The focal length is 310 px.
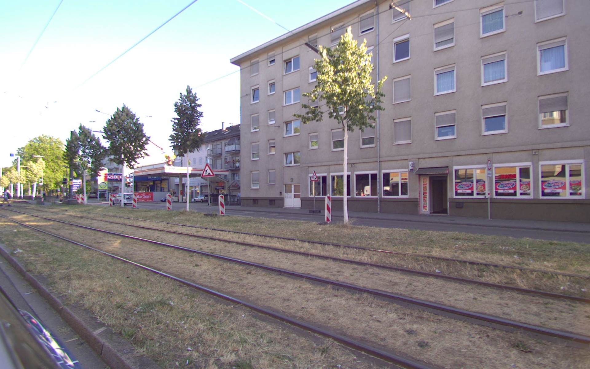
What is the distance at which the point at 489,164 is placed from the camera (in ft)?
54.8

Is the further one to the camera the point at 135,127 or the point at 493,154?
the point at 135,127

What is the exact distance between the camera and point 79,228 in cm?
1282

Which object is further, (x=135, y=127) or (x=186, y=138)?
(x=135, y=127)

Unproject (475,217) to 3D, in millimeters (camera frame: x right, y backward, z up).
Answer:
(10514, -17441, -1864)

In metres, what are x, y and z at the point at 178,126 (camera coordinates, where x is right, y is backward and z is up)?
(-6.57, -18.04, 3.26)

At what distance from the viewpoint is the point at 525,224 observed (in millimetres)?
14191

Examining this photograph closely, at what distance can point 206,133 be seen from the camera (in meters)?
18.5

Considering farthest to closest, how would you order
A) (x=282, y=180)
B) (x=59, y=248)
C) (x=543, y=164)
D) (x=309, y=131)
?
(x=282, y=180), (x=309, y=131), (x=543, y=164), (x=59, y=248)

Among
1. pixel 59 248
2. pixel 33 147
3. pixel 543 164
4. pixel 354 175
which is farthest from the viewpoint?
pixel 33 147

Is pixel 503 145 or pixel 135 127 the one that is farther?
pixel 135 127

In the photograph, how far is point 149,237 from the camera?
1010 cm

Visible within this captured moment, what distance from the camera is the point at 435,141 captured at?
1885 centimetres

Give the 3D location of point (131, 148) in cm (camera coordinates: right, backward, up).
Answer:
(-1301, -2516, 277)

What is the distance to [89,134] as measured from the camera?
31.8m

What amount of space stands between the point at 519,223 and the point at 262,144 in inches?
805

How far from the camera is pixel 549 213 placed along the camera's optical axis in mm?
15391

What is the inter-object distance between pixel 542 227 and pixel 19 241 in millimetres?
18978

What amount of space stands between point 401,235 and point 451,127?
53.8ft

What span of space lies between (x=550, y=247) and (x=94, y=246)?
11.3m

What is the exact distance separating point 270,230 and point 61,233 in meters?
7.73

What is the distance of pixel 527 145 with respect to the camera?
15902 mm

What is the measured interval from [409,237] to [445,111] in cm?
1285
